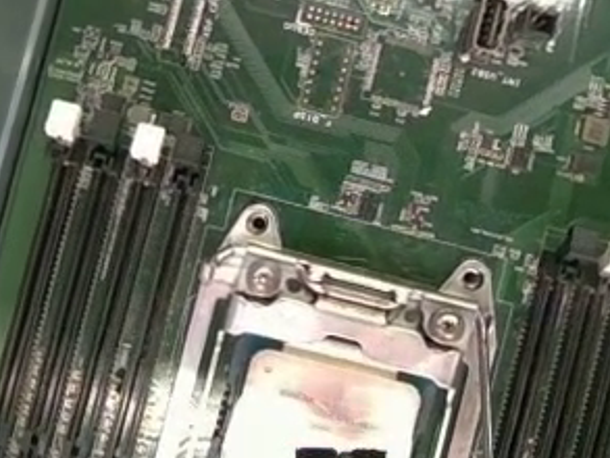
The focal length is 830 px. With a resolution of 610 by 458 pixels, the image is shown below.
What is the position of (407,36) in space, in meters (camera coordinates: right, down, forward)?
(0.026, -0.049, 0.207)

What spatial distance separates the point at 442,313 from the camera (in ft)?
0.67

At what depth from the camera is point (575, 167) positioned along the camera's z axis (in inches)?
8.24

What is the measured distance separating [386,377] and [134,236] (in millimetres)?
71

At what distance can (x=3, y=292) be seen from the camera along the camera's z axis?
20.7cm

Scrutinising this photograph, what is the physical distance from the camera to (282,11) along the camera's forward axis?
0.21m

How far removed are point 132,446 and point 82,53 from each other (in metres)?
0.10

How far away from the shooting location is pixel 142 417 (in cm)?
20.8

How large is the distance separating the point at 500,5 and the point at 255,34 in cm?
6.1

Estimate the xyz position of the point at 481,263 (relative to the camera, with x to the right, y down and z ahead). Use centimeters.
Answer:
(4.4, 0.8, 21.0)

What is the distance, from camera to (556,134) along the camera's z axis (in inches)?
8.25

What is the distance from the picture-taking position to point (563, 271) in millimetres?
200

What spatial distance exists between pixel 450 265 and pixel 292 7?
0.08 m

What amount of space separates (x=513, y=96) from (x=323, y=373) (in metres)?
0.08

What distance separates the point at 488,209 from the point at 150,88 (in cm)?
9.0

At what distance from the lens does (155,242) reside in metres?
0.21

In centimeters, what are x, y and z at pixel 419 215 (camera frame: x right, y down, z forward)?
(2.9, -0.4, 20.9)

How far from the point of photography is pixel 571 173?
21.0 cm
